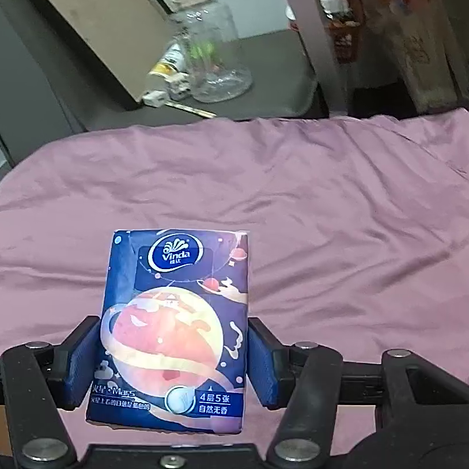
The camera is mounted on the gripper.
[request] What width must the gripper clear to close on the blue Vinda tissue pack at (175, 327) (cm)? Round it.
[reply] 4 cm.
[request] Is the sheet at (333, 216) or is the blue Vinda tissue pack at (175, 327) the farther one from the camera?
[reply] The sheet.
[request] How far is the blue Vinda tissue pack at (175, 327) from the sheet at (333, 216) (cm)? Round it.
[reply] 33 cm.
